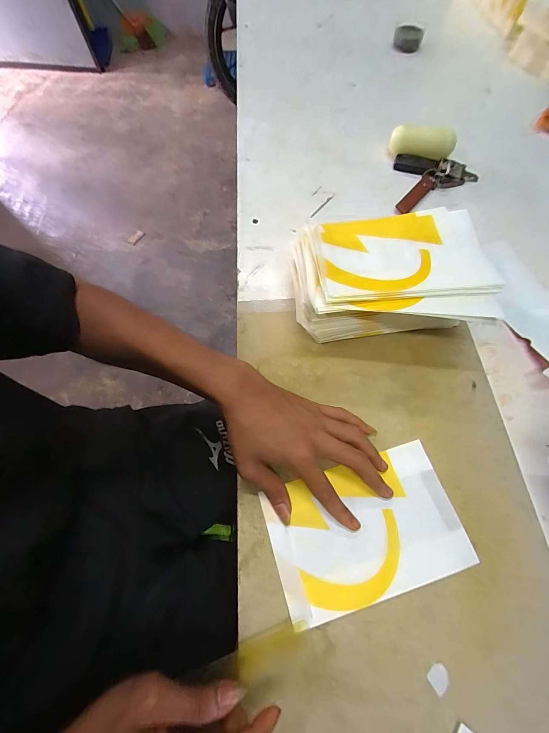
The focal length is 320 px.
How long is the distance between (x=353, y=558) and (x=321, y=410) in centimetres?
13.6

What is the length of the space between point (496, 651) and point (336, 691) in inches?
5.27

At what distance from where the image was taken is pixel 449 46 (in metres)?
0.602

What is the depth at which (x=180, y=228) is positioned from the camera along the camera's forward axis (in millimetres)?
1525

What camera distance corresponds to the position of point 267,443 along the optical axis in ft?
0.902

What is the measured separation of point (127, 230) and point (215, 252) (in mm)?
520

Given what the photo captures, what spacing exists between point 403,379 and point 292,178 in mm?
390

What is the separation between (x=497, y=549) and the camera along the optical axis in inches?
11.26

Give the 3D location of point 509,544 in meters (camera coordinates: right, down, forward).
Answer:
(0.214, 0.162, 0.287)

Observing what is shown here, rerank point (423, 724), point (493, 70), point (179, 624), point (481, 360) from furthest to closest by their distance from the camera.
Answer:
1. point (493, 70)
2. point (481, 360)
3. point (179, 624)
4. point (423, 724)

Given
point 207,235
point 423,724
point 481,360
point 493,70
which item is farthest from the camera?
point 207,235

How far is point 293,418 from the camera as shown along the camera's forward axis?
11.33 inches

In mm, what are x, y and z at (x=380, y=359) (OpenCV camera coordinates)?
(122, -8, 365)

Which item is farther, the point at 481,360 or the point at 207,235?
the point at 207,235

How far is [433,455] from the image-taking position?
320 millimetres

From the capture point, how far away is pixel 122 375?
3.836ft

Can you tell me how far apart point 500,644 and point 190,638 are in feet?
0.922

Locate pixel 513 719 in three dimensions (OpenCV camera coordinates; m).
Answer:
(0.181, 0.267, 0.239)

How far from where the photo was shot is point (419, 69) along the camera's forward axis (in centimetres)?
61.8

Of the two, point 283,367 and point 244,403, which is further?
point 283,367

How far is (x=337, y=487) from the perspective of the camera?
30.7cm

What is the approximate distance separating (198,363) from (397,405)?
215 mm

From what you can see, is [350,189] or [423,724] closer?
[423,724]
